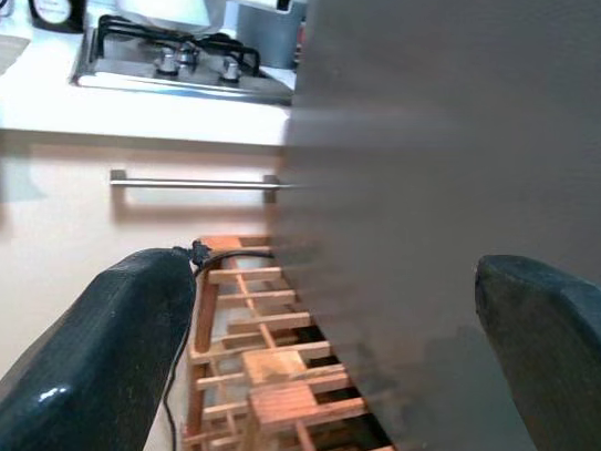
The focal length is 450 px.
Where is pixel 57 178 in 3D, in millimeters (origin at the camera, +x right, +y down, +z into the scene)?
(-258, -49, 474)

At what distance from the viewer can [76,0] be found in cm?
77.7

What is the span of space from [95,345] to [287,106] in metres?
0.52

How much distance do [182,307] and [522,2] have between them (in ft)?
0.74

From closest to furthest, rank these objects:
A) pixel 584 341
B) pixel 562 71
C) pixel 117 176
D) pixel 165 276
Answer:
pixel 584 341, pixel 165 276, pixel 562 71, pixel 117 176

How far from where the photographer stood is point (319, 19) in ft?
1.42

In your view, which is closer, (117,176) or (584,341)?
(584,341)

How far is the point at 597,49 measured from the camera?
0.623 ft

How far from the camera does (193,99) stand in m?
0.51

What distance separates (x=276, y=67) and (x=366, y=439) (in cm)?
71.3

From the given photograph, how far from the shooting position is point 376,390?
355 mm

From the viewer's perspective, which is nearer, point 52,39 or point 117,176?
point 117,176

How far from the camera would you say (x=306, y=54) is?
462mm

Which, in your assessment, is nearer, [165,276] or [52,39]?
[165,276]

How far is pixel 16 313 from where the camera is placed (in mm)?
533

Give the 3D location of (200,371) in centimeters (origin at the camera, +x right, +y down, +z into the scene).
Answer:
(-14.0, 20.5, 63.3)

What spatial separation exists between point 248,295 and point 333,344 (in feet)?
0.38

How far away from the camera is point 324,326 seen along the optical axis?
1.441 ft

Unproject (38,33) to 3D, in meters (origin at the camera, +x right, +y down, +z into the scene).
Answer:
(-0.431, -0.315, 0.730)

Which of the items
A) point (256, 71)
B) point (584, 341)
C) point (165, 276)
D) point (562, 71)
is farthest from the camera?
point (256, 71)

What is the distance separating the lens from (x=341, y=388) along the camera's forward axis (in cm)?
39.8

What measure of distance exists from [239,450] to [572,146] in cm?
37.0

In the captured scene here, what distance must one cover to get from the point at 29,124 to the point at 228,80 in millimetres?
232
